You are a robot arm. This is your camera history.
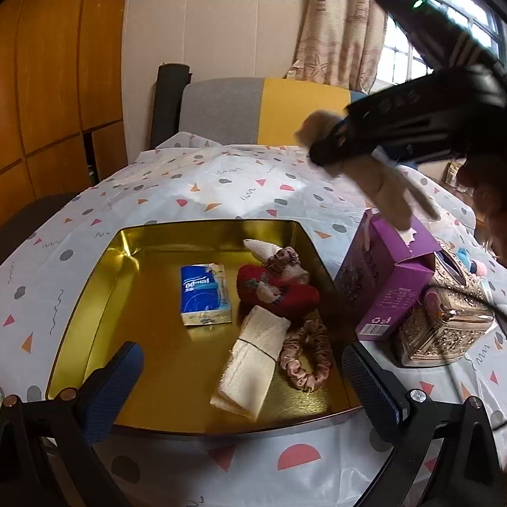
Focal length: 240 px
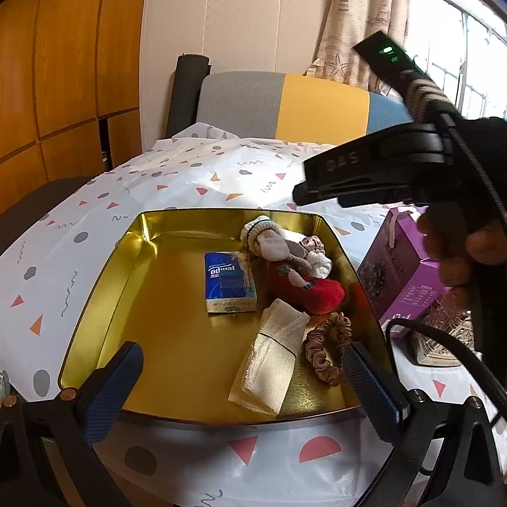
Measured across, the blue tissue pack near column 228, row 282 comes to 53 mm.
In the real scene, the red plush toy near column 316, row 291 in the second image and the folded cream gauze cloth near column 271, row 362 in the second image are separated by 98 mm, point to point.
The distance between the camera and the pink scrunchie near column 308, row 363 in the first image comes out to 233 mm.
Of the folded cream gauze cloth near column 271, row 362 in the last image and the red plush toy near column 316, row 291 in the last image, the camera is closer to the folded cream gauze cloth.
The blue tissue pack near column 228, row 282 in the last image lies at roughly 255 mm from the camera.
